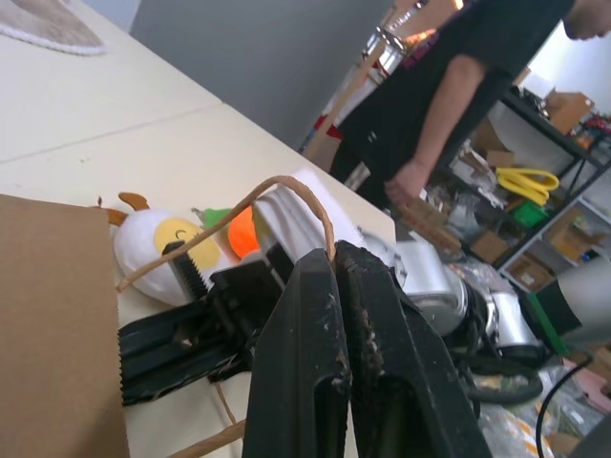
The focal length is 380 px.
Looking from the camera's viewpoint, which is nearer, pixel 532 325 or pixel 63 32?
pixel 532 325

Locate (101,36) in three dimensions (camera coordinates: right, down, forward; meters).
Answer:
(-0.318, -0.299, 0.579)

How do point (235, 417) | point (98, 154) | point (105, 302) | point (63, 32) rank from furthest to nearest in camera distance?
point (63, 32), point (98, 154), point (235, 417), point (105, 302)

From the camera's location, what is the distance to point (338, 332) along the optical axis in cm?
6.3

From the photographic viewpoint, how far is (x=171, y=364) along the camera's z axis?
0.519 ft

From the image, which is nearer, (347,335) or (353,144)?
(347,335)

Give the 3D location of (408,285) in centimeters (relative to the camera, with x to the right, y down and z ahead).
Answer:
(6.4, 3.5, 23.9)

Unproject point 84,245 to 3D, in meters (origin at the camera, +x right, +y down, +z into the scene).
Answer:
(-0.080, 0.006, 0.135)

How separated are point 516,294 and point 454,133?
0.762m

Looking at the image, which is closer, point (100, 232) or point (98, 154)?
point (100, 232)

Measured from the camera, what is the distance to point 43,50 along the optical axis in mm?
443

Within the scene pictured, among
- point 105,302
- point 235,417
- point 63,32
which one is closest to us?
point 105,302

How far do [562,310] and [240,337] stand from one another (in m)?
0.257

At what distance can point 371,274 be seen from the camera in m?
0.077

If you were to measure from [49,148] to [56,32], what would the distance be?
0.254 meters

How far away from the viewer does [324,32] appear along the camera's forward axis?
956 millimetres

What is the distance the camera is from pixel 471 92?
891mm

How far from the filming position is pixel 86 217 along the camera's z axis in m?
0.142

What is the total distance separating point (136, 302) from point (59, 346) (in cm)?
15.6

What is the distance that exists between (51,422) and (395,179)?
942 mm

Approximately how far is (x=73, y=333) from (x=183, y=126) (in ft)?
1.438

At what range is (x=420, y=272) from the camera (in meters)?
0.247

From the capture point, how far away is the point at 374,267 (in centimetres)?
8.0
